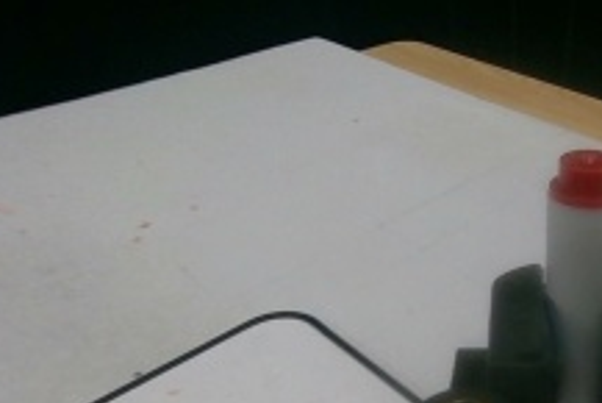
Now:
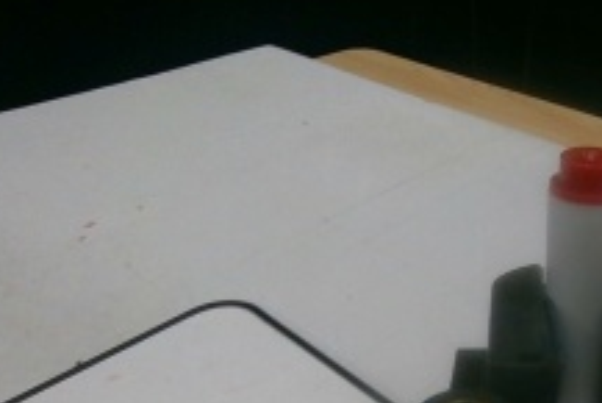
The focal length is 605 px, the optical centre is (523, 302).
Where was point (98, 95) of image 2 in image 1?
[149, 88]
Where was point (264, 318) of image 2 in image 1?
[323, 331]
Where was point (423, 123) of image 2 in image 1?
[476, 122]
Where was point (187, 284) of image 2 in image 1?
[244, 292]
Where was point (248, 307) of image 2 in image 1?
[305, 318]
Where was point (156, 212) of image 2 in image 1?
[210, 213]
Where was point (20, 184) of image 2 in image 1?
[76, 181]
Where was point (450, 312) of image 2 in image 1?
hidden
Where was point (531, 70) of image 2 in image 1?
[569, 61]
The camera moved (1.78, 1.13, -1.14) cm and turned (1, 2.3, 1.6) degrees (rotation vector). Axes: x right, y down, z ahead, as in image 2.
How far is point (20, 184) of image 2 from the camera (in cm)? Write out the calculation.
Same point in image 1: (76, 181)
Lens distortion: small
Corrected for the turn = (76, 181) rotated by (-1, -2.3, -1.6) degrees = (36, 202)
Disparity in y = 202 − 184 = 18 px
Pixels from centre = 202 − 302 = -100 px
Depth = (focal length × move down − pixels from centre × move ahead) / disparity = (605 × 1.13 − (-100) × (-1.14)) / 18 = (683.65 − 114) / 18 = 569.65 / 18 = 31.6 cm
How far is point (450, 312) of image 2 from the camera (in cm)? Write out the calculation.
Same point in image 1: hidden, so can't triangulate
Depth ≈ 25.0 cm
